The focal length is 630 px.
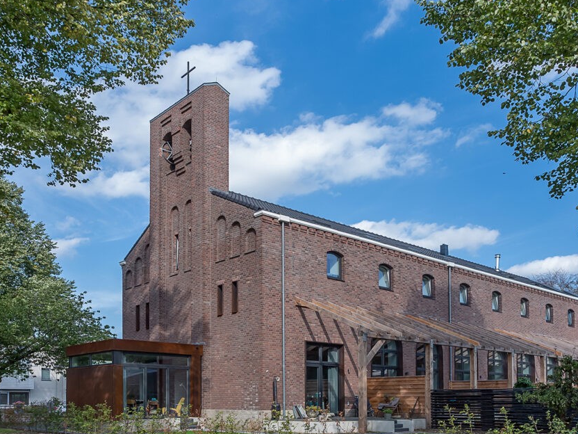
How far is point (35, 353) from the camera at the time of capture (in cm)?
2585

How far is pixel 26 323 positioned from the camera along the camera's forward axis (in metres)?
25.2

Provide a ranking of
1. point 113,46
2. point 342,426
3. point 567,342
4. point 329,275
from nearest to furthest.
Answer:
point 113,46 < point 342,426 < point 329,275 < point 567,342

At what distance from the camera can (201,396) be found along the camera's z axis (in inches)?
924

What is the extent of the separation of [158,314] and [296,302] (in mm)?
7486

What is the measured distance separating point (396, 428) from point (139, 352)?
30.5ft

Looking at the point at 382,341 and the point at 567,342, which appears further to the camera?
the point at 567,342

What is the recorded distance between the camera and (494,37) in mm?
12339

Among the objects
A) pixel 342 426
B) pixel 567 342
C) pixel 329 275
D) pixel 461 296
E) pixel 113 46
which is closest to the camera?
pixel 113 46

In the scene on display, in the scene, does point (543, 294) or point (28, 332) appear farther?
point (543, 294)

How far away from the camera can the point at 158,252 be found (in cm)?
2664

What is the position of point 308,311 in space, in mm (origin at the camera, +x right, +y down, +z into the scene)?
(716, 3400, 22583)

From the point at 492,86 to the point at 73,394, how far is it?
60.9 feet

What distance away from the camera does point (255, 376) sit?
833 inches

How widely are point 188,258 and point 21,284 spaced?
1710 cm

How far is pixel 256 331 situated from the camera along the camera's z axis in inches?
844

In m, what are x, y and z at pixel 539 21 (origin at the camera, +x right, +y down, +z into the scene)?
(4.41, -3.43, 11.16)

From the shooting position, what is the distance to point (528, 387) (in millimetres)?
19206

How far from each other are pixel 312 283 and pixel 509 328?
48.1 ft

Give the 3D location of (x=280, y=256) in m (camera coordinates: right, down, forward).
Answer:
(-0.30, 1.39, 22.01)

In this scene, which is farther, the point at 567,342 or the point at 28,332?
the point at 567,342

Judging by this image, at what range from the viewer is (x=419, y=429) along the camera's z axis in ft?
66.1

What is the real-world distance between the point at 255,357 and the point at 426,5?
1230 cm
